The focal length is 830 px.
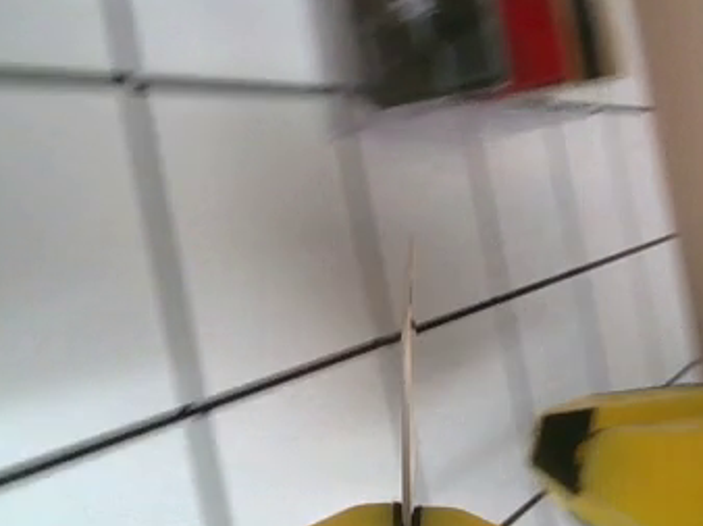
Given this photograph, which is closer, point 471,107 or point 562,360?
point 471,107

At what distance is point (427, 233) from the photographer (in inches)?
14.27

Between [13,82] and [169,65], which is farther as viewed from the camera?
[169,65]

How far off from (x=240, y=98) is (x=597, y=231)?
0.304 m

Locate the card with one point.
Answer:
(406, 412)

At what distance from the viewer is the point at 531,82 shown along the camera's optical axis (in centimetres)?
33.9

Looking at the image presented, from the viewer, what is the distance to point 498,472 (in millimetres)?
380

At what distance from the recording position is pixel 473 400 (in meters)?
0.372

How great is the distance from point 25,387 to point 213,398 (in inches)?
2.41

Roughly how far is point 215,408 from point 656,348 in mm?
405

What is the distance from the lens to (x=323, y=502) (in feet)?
0.945

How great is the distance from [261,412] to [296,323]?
3.5 cm

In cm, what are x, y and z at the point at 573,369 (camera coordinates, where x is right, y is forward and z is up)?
(12.5, 45.8, -6.0)

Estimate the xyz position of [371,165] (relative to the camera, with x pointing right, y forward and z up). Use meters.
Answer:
(0.008, 0.336, 0.040)

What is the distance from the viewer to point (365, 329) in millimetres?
319

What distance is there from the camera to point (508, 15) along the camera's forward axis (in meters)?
0.342

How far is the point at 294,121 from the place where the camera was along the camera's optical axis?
0.304 meters

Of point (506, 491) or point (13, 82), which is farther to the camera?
point (506, 491)
